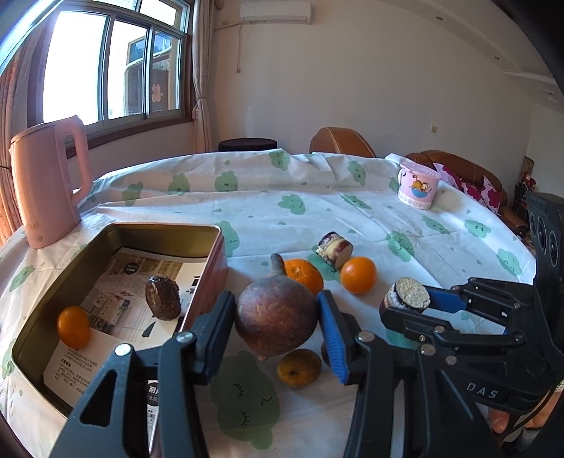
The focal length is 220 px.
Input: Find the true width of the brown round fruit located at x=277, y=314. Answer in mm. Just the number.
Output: 42
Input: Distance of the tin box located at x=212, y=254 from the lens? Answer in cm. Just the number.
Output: 16.6
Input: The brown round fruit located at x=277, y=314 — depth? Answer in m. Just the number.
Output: 0.096
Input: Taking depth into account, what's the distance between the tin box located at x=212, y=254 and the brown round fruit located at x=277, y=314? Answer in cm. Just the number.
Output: 9.0
